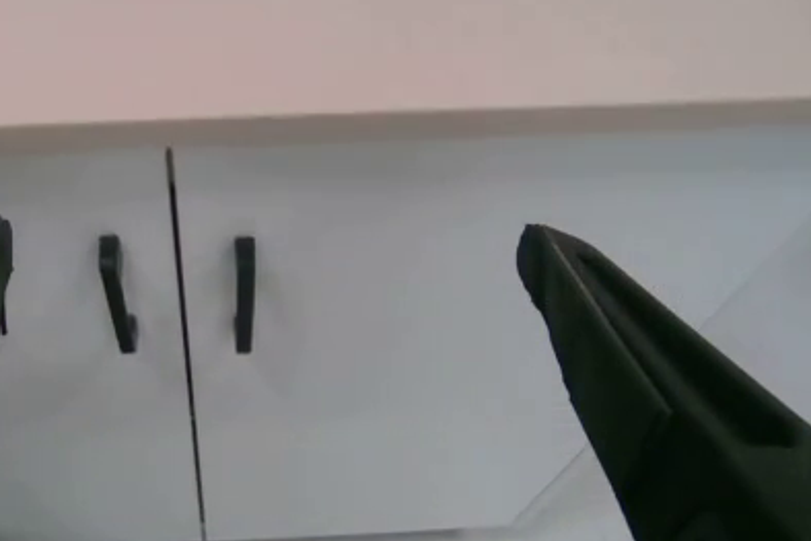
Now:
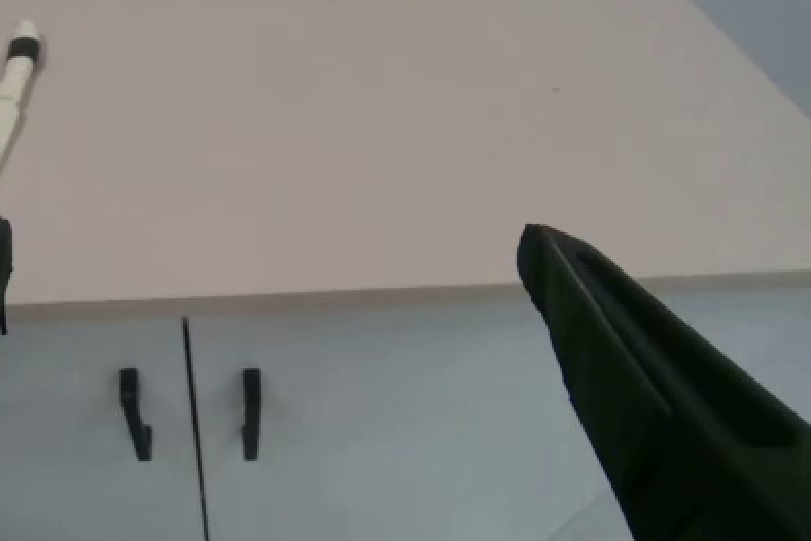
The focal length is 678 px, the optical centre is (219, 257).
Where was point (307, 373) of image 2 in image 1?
[303, 241]
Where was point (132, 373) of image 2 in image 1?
[113, 241]
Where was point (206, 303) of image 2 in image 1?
[191, 125]
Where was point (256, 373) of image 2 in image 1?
[249, 242]
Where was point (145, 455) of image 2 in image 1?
[128, 345]
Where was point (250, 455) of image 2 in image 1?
[242, 348]
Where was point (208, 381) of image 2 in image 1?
[196, 246]
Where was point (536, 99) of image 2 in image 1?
out of view
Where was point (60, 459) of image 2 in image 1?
[39, 362]
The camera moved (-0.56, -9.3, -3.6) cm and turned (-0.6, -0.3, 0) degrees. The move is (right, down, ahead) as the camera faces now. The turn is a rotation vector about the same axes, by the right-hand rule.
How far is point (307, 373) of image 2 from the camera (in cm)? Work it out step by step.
Same point in image 1: (303, 241)
Lens distortion: small
Corrected for the turn = (303, 241) rotated by (0.6, 0.3, 0) degrees = (307, 234)
Shift in y = 234 - 373 = -139 px
Pixels from centre = 234 - 257 = -23 px
Depth = (focal length × move down - pixels from centre × move ahead) / shift = (678 × (-9.3) - (-23) × (-3.6)) / (-139) = (-6305.4 - 82.8) / (-139) = -6388.2 / (-139) = 46.0 cm
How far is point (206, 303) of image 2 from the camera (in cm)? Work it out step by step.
Same point in image 1: (191, 125)
Lens distortion: small
Corrected for the turn = (191, 125) rotated by (0.6, 0.3, 0) degrees = (195, 118)
Shift in y = 118 - 303 = -185 px
Pixels from centre = 118 - 257 = -139 px
Depth = (focal length × move down - pixels from centre × move ahead) / shift = (678 × (-9.3) - (-139) × (-3.6)) / (-185) = (-6305.4 - 500.4) / (-185) = -6805.8 / (-185) = 36.8 cm
